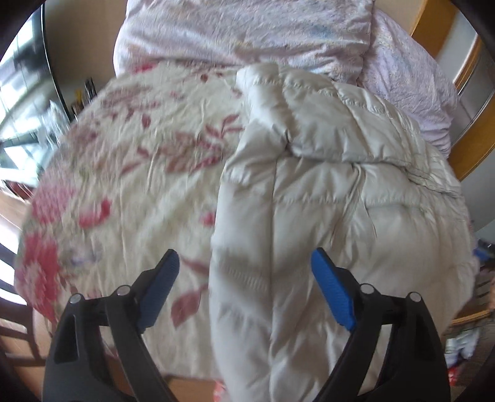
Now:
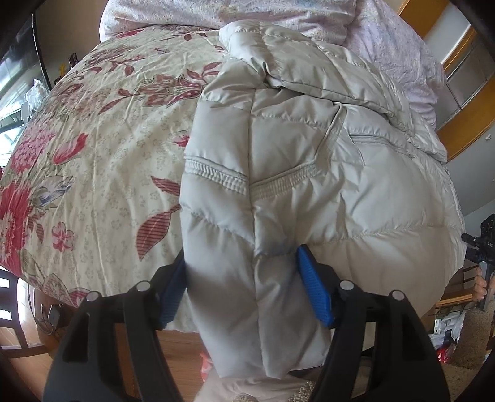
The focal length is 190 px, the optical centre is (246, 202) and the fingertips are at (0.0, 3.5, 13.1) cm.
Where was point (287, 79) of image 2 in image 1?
[308, 148]
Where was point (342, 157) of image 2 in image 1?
[357, 234]
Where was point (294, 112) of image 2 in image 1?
[314, 192]
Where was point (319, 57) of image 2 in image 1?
[340, 113]
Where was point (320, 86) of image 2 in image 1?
[341, 150]
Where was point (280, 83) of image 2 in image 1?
[301, 152]
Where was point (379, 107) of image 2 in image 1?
[397, 161]
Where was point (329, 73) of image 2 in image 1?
[350, 133]
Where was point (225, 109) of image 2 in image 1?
[247, 195]
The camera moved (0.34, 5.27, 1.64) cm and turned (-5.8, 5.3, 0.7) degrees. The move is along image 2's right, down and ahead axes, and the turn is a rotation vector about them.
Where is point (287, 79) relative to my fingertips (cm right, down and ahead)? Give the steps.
In image 1: (308, 148)
Lens distortion: too large to triangulate
Depth: about 16.3 cm
Right of the camera: about 4.2 cm
Down from the camera: about -12.6 cm
From the fingertips = (right, down, depth) - fingertips = (4.2, -12.6, 16.3) - (0.0, 3.5, 13.1) = (4.2, -16.1, 3.2) cm
Between the fingers? no
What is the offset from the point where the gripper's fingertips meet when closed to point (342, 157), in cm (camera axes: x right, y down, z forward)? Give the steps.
In image 1: (357, 234)
Lens distortion: too large to triangulate
Depth: about 15.0 cm
Right of the camera: about 8.5 cm
Down from the camera: about -4.0 cm
From the fingertips = (right, down, depth) - fingertips = (8.5, -4.0, 15.0) - (0.0, 3.5, 13.1) = (8.5, -7.5, 1.9) cm
Between the fingers? no
